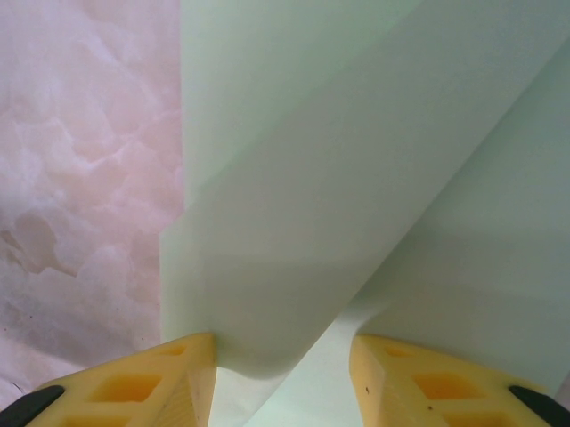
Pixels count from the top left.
<question>Before grasping the paper at [355, 178], does the gripper need to go left? Return a boolean.</question>
<answer>false</answer>
<question>In the wrist image, what vertical offset does the paper at [355, 178] have from the end effector's pointing axis in cm?</question>
<answer>4.8 up</answer>
